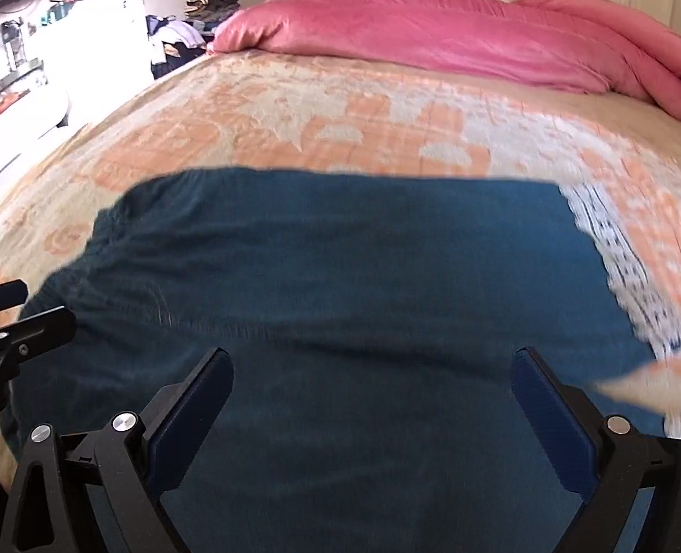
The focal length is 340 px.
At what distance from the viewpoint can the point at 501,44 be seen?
0.557 meters

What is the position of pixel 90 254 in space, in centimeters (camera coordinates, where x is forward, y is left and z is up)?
(24.4, 22.3, 1.6)

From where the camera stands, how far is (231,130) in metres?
0.413

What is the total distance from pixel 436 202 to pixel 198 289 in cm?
19.7

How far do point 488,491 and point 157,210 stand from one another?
321 millimetres

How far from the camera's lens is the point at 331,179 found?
0.295 m

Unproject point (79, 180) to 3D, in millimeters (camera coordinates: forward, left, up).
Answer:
(365, 373, 126)

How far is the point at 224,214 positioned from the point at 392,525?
0.242m

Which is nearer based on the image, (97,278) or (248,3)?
(97,278)

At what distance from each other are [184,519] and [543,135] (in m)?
0.553

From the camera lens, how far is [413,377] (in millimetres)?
175

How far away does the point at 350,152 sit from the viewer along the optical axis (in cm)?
35.5

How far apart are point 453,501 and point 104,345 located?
224 mm

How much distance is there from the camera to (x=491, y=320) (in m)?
0.195

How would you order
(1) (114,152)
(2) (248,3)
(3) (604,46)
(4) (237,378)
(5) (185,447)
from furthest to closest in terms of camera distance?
1. (2) (248,3)
2. (3) (604,46)
3. (1) (114,152)
4. (4) (237,378)
5. (5) (185,447)

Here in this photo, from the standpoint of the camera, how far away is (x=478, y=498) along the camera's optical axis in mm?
127

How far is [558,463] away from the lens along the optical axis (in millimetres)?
66

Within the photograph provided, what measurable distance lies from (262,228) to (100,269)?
5.62 inches

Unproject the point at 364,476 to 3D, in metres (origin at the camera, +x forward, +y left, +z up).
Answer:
(0.142, -0.010, -0.094)

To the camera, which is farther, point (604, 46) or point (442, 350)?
point (604, 46)

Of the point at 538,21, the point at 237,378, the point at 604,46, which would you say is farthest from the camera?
the point at 538,21

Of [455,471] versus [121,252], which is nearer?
[455,471]

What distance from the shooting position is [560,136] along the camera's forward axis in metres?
0.390
